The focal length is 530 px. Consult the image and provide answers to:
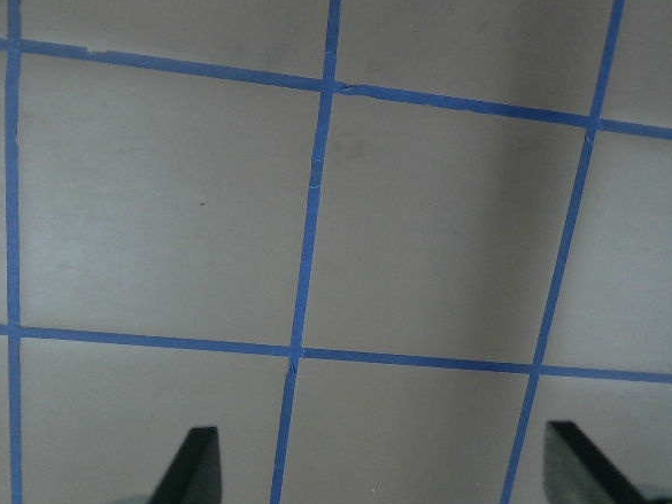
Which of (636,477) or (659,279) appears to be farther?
(636,477)

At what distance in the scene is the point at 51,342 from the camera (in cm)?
47.2

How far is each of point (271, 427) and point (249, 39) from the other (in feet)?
1.148

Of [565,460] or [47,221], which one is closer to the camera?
[565,460]

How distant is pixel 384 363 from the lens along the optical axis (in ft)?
1.669

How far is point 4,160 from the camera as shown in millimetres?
429

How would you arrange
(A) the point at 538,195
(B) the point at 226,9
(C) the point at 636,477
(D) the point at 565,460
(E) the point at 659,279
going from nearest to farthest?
(D) the point at 565,460, (B) the point at 226,9, (A) the point at 538,195, (E) the point at 659,279, (C) the point at 636,477

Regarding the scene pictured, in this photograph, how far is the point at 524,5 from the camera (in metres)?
0.439

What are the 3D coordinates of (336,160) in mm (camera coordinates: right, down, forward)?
(0, -79, 456)

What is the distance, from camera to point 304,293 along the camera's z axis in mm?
483

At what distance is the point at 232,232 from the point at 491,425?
1.047ft

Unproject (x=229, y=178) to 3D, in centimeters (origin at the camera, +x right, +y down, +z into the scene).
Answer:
(-9.0, -6.2, 45.1)

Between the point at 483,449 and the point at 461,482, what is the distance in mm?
43

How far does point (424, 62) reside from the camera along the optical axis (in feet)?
1.452

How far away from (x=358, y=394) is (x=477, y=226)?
194 mm

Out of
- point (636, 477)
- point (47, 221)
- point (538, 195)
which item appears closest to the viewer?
point (47, 221)

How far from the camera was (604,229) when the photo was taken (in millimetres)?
496

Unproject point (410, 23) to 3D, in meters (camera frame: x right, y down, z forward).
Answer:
(0.061, -0.187, 0.434)

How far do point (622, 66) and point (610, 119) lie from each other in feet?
0.152

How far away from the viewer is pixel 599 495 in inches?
4.50

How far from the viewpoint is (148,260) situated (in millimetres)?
462

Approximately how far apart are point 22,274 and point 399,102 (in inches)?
13.82
